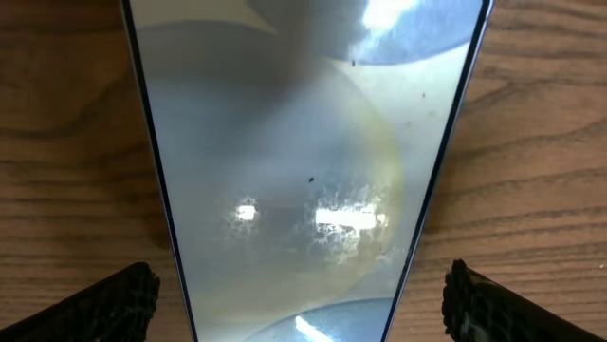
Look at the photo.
in gripper frame, up/down to the phone at x=303, y=171?
(1) 1.4 inches down (2) 1.4 inches up
(2)

